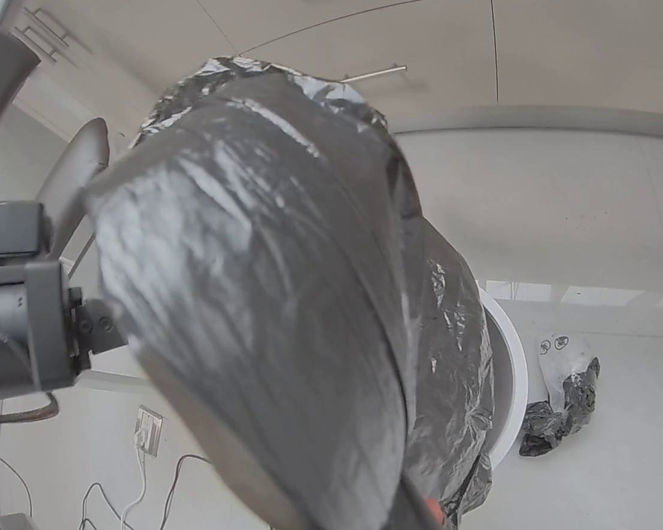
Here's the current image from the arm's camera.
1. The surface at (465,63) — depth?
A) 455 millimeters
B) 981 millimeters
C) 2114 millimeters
A
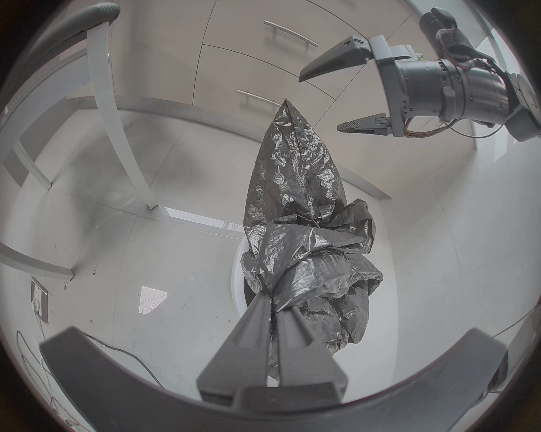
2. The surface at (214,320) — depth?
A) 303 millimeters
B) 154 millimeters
A
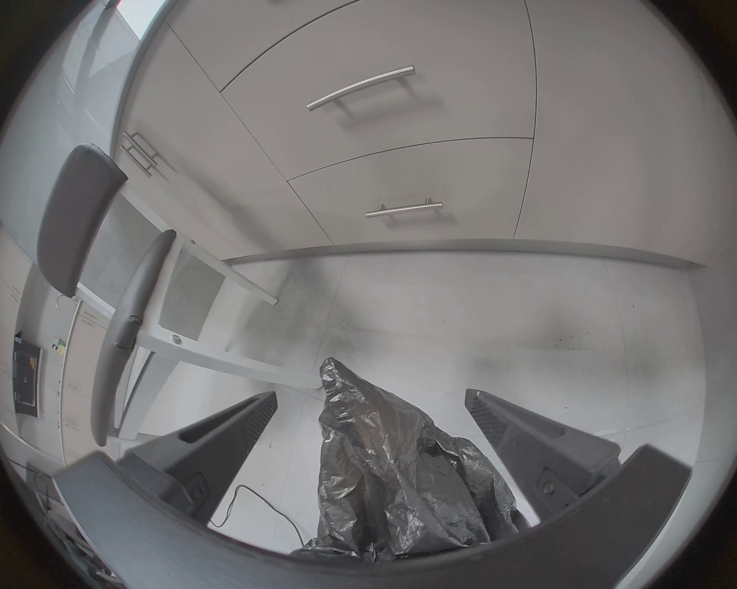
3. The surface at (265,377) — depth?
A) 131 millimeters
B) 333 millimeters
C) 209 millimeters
B
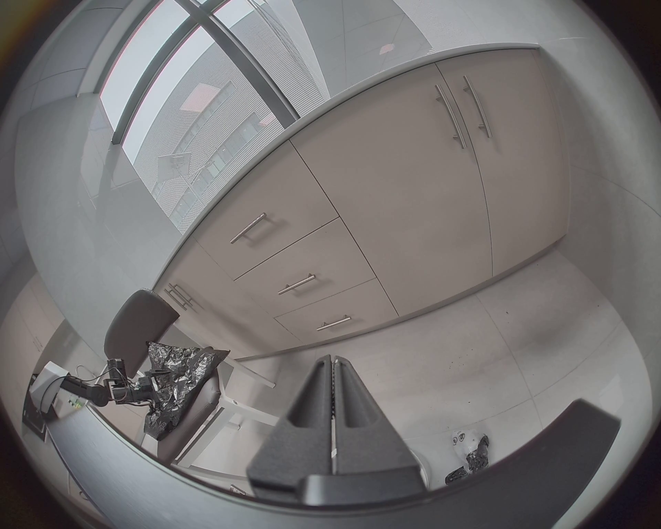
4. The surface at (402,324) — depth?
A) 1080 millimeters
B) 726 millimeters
B
